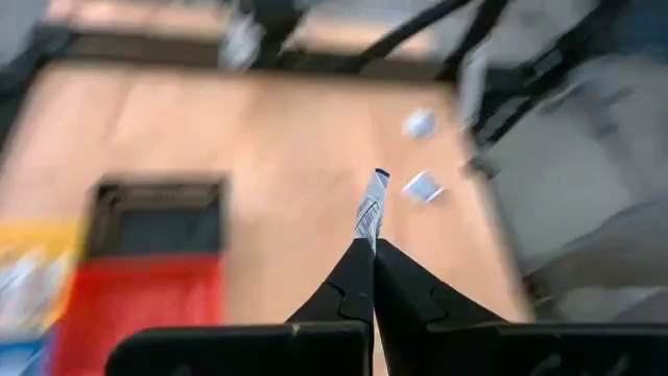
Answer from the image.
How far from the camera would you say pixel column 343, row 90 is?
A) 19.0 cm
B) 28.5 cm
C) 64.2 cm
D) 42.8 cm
C)
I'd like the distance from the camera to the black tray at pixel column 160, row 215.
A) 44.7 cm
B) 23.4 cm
A)
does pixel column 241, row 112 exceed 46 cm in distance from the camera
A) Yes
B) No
A)
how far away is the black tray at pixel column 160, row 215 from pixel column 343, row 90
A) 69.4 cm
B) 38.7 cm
B)
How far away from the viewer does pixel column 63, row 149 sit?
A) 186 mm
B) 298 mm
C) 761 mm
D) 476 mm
D)
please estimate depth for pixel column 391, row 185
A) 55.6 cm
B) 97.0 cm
A)
